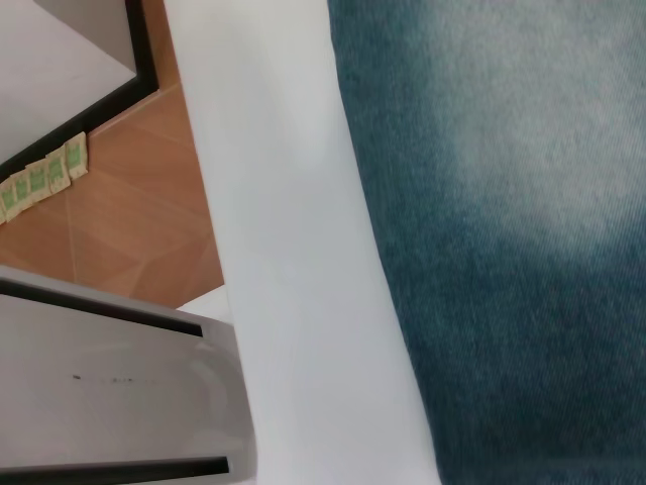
The camera sees the brown floor at 132,202 at a depth of one hundred thirty-four centimetres.
Depth comparison of the spot at pixel 102,383 and the denim at 505,254: the farther is the spot at pixel 102,383.
From the denim at 505,254 to the spot at pixel 581,44 it is nine centimetres.
